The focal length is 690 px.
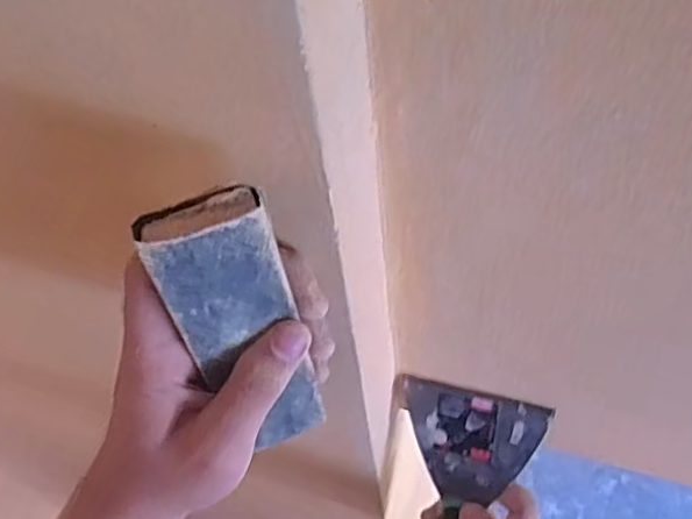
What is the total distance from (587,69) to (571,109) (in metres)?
0.018

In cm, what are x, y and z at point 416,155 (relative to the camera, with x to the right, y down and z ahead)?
(2.9, -4.3, 28.6)

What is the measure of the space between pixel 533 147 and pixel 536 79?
0.105ft

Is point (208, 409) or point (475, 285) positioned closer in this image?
point (208, 409)

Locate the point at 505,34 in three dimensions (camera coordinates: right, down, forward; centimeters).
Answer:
(5.3, -7.5, 22.9)

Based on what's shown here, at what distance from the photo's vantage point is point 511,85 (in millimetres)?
244

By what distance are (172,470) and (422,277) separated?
0.513ft

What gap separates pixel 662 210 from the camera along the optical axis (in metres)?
0.263

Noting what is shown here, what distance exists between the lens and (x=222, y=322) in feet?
0.827

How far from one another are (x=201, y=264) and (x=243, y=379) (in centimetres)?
5.4

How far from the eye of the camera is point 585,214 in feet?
0.918

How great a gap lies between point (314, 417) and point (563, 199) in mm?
144

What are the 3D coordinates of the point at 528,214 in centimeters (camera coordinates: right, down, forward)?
(7.8, -1.9, 29.3)

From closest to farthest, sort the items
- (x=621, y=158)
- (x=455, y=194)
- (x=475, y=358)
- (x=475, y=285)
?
1. (x=621, y=158)
2. (x=455, y=194)
3. (x=475, y=285)
4. (x=475, y=358)

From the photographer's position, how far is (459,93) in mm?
254

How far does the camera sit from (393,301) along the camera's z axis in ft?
1.247

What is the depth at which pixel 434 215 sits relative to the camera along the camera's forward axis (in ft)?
1.029

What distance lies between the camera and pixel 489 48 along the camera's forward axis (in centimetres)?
23.5

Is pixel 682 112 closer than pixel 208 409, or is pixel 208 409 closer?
pixel 682 112

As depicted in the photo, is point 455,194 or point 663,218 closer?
point 663,218

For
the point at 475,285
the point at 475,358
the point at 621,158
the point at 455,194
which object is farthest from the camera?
the point at 475,358

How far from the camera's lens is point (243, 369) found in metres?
0.262

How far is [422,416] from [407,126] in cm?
24.2
